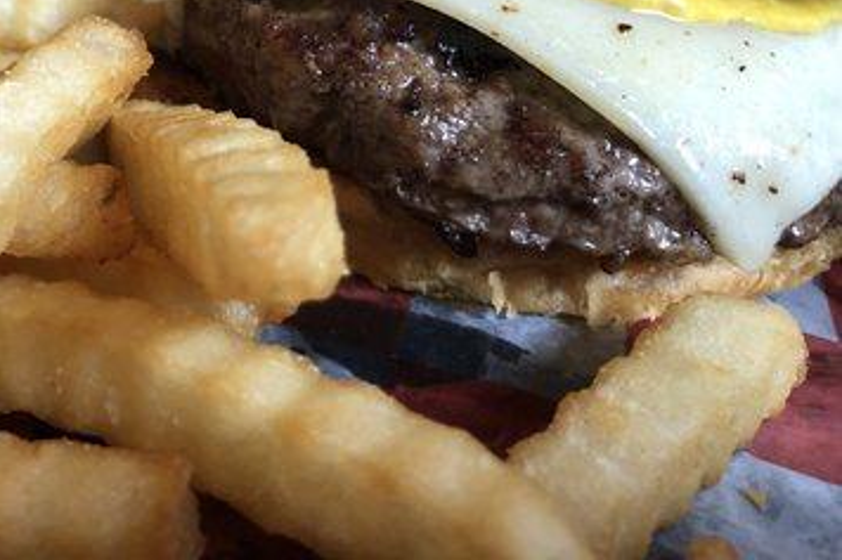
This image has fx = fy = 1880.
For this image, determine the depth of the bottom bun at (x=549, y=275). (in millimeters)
Estimated at 260 mm.
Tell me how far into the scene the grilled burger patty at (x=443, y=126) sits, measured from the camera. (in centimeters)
Approximately 24.8 cm.
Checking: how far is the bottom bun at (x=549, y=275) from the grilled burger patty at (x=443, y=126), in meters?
Around 0.029 m, point to point.
